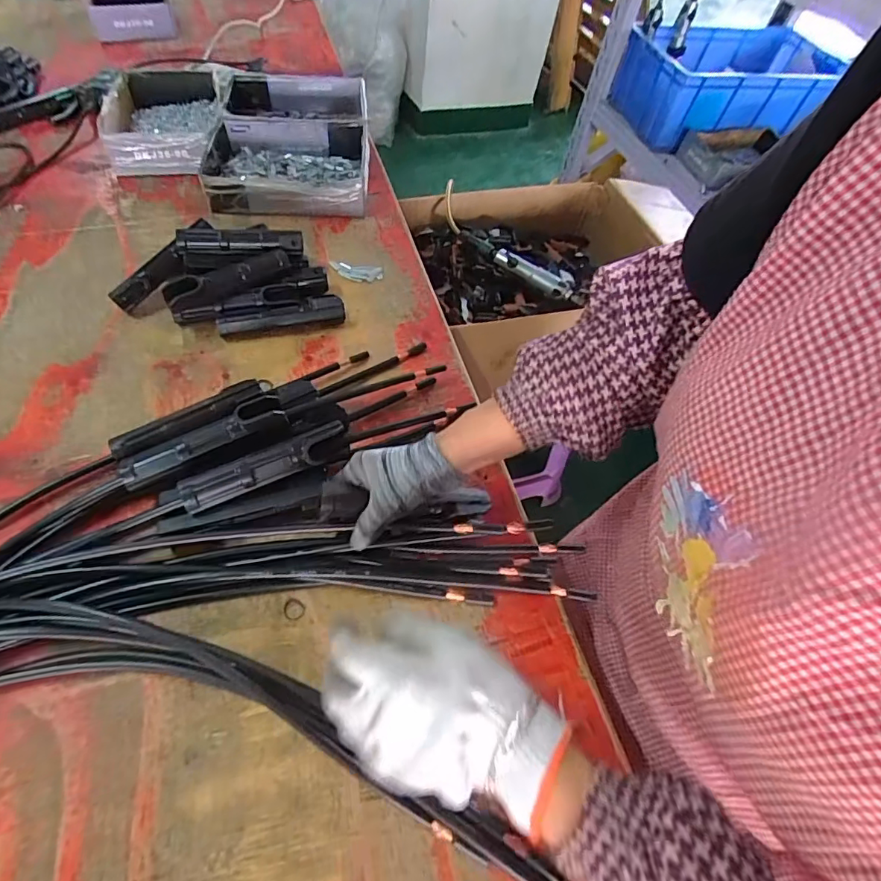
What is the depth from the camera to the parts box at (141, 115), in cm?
86.4
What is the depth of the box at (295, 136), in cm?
85.6
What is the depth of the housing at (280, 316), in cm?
61.6
